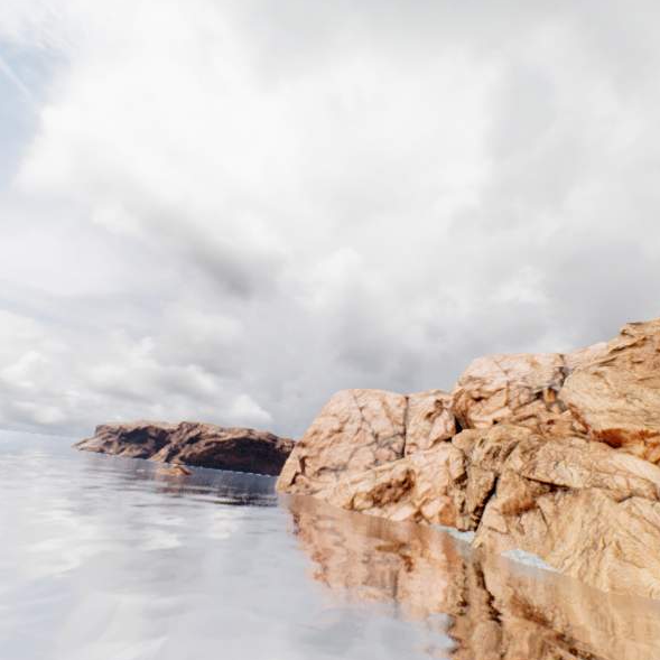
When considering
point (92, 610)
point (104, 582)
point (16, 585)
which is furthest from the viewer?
point (104, 582)

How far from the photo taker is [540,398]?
201 feet

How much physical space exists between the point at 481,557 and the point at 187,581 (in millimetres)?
27979

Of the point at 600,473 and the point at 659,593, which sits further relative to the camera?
the point at 600,473

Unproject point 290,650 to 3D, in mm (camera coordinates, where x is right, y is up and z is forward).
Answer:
(-1466, -12255, 13488)

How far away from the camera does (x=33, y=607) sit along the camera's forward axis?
14.7 meters

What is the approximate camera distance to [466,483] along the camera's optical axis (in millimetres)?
47375

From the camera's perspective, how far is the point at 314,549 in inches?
1161

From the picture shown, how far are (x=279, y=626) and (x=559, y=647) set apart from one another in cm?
1333

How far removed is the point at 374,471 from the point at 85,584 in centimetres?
5399

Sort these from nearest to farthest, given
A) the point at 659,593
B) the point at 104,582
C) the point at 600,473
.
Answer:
the point at 104,582
the point at 659,593
the point at 600,473

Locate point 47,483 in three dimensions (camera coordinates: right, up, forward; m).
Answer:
(-37.07, -20.40, 47.95)

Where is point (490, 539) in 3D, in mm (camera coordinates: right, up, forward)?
(17682, -23168, 38508)

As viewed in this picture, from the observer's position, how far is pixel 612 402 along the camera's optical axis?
4350 cm

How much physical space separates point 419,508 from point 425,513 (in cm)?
129

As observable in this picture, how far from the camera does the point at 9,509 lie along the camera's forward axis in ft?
102

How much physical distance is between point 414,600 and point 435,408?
56.6m

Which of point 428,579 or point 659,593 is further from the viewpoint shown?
point 659,593

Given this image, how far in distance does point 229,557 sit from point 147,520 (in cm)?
1296

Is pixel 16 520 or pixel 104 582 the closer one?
pixel 104 582

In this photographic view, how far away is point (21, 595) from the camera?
1561cm

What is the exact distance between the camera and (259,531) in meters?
33.8

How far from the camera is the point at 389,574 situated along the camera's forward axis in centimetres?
2502
